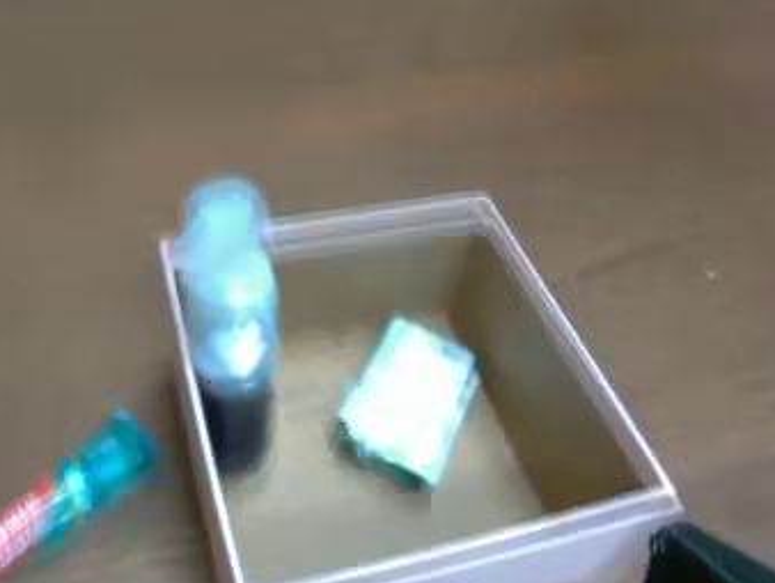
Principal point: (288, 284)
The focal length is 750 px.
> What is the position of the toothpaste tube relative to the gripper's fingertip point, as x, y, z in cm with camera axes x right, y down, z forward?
(-12.0, 8.1, 27.8)
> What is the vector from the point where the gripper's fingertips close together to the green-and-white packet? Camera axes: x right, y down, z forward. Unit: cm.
(6.8, 2.9, 32.0)
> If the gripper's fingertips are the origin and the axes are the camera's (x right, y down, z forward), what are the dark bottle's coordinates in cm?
(-2.6, -1.4, 24.0)
